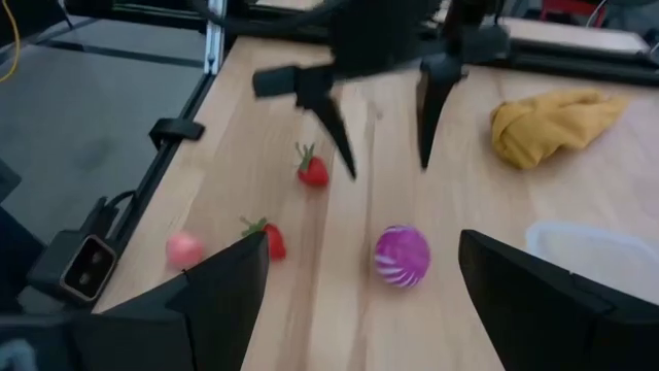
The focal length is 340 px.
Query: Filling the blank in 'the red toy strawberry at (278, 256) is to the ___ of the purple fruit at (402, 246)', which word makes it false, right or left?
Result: right
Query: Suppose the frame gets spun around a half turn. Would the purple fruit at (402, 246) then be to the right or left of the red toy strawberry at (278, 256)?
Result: left
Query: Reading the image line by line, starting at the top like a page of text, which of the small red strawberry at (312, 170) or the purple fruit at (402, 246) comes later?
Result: the purple fruit
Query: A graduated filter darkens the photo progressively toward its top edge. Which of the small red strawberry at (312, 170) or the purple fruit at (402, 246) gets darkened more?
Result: the small red strawberry
